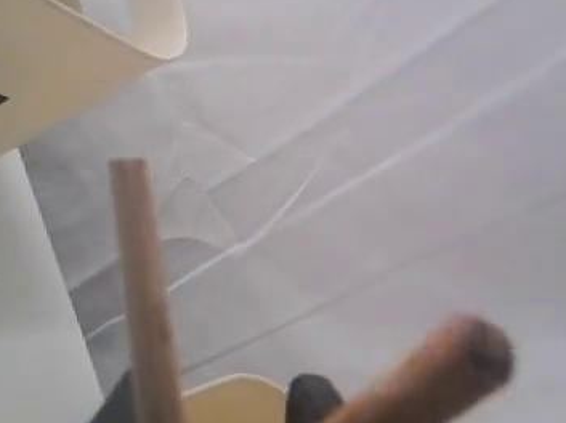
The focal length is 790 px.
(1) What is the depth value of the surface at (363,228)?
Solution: 48.7 cm
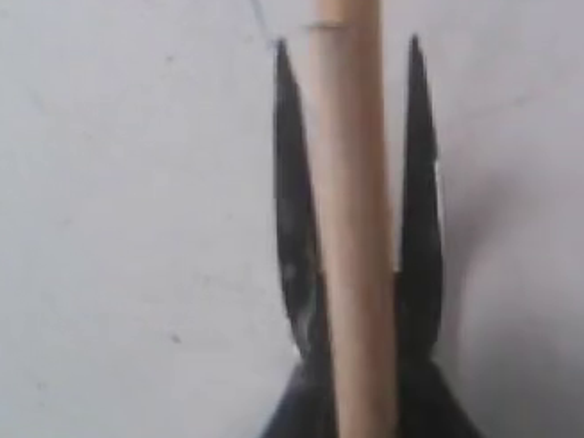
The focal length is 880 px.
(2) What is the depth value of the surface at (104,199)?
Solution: 13.6 cm
